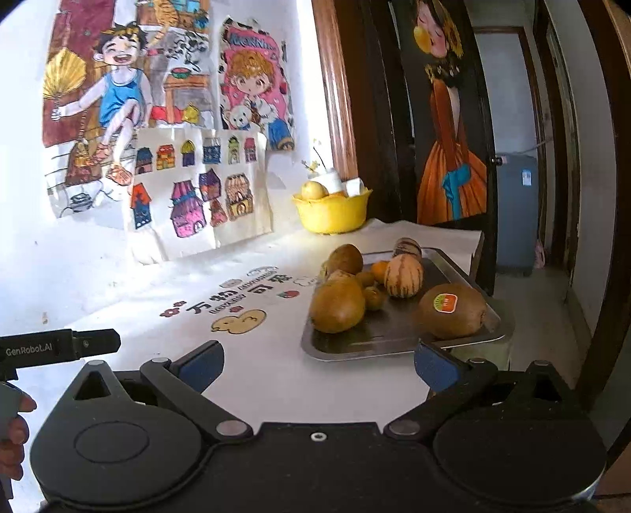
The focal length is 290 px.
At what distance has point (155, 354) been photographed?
0.951 feet

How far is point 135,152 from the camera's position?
1.401 ft

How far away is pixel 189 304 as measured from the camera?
1.365 feet

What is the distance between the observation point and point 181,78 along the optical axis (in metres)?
0.467

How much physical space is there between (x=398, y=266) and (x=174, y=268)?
0.421 metres

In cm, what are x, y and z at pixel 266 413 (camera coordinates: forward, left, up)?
(20.5, 4.0, -10.8)

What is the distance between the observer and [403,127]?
37.57 inches

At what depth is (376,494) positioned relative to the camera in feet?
0.126

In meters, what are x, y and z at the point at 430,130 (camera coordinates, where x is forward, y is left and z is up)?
(1.025, -0.448, 0.566)

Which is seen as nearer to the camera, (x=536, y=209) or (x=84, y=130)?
(x=84, y=130)

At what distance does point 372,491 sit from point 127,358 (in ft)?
1.109

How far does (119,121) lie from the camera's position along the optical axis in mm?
385

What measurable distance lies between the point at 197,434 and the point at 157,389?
24 mm

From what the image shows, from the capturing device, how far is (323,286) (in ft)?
1.000

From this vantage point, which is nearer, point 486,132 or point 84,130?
point 84,130

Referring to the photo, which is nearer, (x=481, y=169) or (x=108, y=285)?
(x=108, y=285)

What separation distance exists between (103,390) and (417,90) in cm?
124.1

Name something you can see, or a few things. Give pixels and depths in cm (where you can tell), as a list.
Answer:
- sticker (452, 310): 23.4 cm
- metal tray (394, 343)
- large yellow-brown fruit (337, 306): 28.5 cm
- yellow bowl (331, 211): 68.7 cm
- striped melon (403, 274): 34.3 cm
